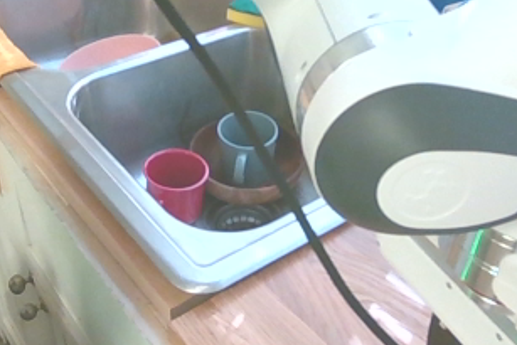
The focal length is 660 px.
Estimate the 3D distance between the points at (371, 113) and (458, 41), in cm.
5.1
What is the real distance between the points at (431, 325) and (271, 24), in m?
0.248
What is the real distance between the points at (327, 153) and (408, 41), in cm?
6.2
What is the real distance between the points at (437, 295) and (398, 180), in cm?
19.1
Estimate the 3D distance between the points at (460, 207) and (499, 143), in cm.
3.6
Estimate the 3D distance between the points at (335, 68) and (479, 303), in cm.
19.8
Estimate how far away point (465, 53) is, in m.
0.284
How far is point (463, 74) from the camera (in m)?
0.282
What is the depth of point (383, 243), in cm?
49.1
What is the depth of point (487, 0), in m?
0.297
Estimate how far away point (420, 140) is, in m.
0.276
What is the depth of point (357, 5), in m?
0.339
